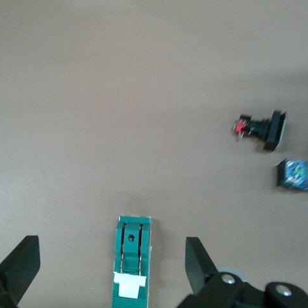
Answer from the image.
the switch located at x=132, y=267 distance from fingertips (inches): 6.2
